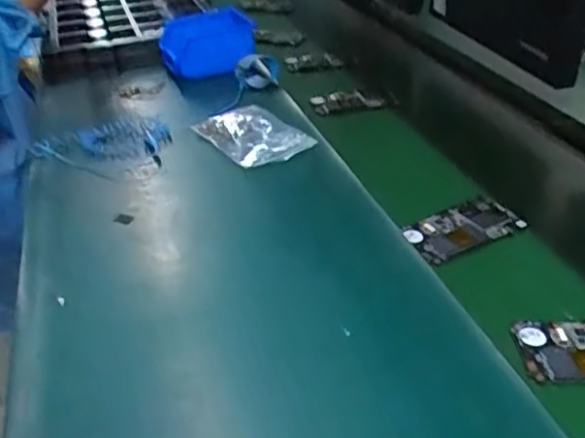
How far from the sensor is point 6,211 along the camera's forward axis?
107.6cm

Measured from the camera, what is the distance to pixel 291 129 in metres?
0.786

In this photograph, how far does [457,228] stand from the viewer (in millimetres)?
644

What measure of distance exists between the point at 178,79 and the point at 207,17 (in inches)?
4.30

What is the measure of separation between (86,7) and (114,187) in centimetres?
49.0

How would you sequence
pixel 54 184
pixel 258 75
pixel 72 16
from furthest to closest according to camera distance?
pixel 72 16
pixel 258 75
pixel 54 184

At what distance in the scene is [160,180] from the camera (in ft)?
2.391

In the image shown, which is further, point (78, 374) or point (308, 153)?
point (308, 153)

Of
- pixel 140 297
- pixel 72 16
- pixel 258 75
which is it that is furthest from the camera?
pixel 72 16

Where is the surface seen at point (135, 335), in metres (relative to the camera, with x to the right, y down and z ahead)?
(-0.138, 0.102, 0.557)

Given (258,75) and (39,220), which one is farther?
(258,75)

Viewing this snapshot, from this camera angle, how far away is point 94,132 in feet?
2.612

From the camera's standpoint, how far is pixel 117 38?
44.20 inches

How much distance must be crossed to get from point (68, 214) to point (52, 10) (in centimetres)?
52.3

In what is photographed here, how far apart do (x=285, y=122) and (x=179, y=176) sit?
152mm

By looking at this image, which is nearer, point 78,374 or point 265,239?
point 78,374

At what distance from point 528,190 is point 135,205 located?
530 mm

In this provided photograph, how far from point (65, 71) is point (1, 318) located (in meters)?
0.458

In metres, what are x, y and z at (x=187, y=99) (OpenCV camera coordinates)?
(-0.154, -0.176, 0.939)

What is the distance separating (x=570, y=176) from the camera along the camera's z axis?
81.0 cm

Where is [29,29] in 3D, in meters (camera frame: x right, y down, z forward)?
(-0.348, -0.251, 0.843)

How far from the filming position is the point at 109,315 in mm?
574

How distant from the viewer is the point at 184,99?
3.106ft
